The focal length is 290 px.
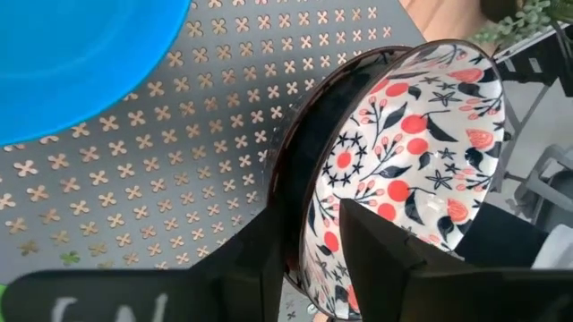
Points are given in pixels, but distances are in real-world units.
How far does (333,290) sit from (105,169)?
0.112 meters

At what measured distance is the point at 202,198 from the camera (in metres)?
0.154

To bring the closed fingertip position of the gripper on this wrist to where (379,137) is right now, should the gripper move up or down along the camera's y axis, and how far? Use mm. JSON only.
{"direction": "up", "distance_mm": 33}

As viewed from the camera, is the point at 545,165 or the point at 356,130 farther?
the point at 545,165

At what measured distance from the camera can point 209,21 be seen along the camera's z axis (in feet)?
0.425

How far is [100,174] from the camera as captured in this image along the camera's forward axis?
12.8 centimetres

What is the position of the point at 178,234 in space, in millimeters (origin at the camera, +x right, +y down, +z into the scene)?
(-58, 38, 152)

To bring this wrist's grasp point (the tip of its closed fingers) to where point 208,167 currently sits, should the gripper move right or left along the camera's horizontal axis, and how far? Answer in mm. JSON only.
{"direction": "left", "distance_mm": 52}

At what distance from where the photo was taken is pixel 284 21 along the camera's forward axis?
143 mm

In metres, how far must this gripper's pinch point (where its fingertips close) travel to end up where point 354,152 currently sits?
0.050

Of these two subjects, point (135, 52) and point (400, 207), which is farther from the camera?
point (400, 207)

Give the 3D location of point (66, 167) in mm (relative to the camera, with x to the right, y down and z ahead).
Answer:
(-95, 2, 122)

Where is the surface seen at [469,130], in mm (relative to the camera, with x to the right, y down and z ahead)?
(88, -16, 140)

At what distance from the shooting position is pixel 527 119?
2.137 metres

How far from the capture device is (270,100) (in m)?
0.157

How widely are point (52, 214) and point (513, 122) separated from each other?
2.615 metres

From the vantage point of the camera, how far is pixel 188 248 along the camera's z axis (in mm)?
157

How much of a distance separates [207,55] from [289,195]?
0.270 feet

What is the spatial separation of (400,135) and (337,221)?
0.182ft

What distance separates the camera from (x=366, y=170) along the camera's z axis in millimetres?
155

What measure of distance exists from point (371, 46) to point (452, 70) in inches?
2.35

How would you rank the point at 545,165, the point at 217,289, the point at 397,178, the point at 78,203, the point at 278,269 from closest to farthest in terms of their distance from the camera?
the point at 217,289, the point at 278,269, the point at 78,203, the point at 397,178, the point at 545,165

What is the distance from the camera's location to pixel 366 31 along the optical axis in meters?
0.162

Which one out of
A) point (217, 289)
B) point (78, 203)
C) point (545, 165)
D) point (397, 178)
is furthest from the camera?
point (545, 165)

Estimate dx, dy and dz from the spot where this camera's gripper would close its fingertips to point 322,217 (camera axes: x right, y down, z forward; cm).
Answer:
(0.6, 0.7, 3.1)

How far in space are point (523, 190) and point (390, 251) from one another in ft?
6.356
